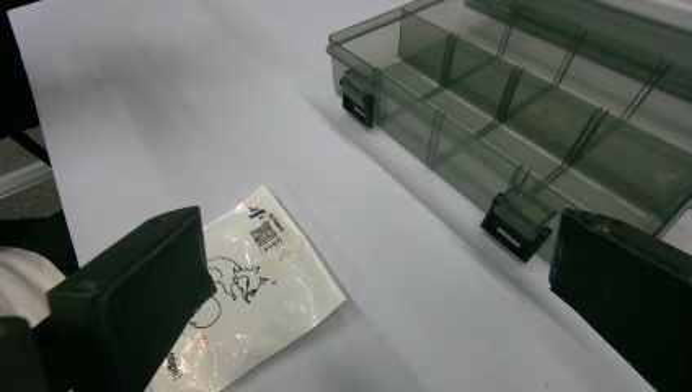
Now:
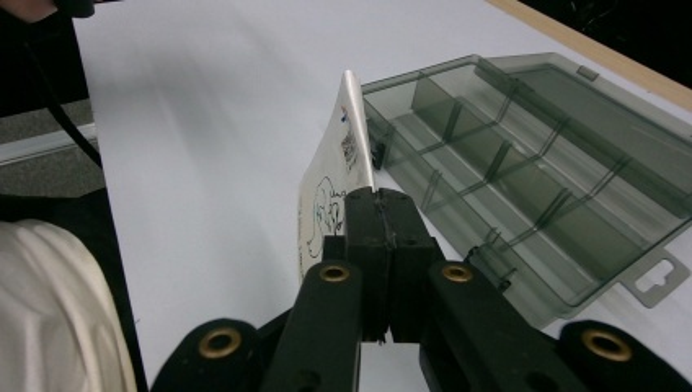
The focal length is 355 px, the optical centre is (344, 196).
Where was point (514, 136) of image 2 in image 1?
[521, 68]
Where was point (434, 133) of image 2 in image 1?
[429, 78]
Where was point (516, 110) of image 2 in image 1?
[519, 39]
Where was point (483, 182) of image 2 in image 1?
[495, 123]
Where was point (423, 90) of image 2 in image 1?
[409, 31]
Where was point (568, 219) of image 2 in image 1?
[607, 147]
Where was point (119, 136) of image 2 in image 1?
[69, 137]
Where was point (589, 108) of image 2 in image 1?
[603, 25]
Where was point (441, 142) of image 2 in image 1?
[438, 88]
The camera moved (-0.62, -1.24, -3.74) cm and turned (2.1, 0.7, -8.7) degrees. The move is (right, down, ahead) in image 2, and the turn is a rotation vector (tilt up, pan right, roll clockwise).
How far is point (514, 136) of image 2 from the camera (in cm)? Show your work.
In image 1: (521, 68)
Lens distortion: small
Corrected for the turn = (521, 68) rotated by (-2.1, -0.7, 8.7) degrees = (530, 110)
Disparity in y = 110 - 136 = -26 px
Pixels from centre = 110 - 196 = -86 px
Depth = (focal length × move down - pixels from centre × move ahead) / disparity = (355 × (-1.24) - (-86) × (-3.74)) / (-26) = (-440.2 - 321.64) / (-26) = -761.84 / (-26) = 29.3 cm
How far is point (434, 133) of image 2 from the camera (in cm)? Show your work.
In image 1: (429, 78)
Lens distortion: small
Corrected for the turn = (429, 78) rotated by (-2.1, -0.7, 8.7) degrees = (439, 106)
Disparity in y = 106 - 133 = -27 px
Pixels from centre = 106 - 196 = -90 px
Depth = (focal length × move down - pixels from centre × move ahead) / disparity = (355 × (-1.24) - (-90) × (-3.74)) / (-27) = (-440.2 - 336.6) / (-27) = -776.8 / (-27) = 28.8 cm
